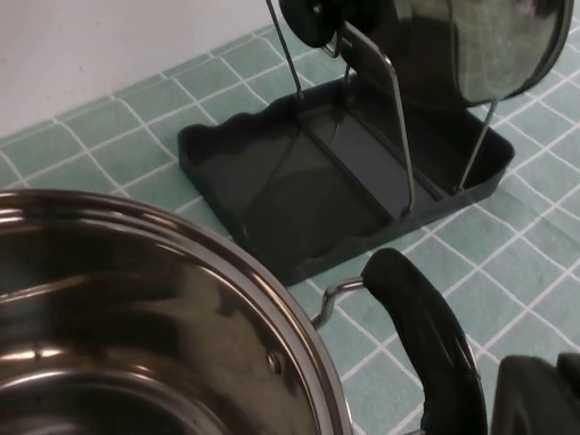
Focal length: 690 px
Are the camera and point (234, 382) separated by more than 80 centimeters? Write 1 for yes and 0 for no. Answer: 0
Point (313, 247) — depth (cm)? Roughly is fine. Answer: 47 centimeters
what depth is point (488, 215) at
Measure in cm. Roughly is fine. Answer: 51 centimeters
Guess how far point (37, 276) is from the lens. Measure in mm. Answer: 321 millimeters
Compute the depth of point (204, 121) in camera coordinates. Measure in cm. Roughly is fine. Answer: 55 centimeters
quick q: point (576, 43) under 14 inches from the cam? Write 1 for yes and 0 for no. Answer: 0
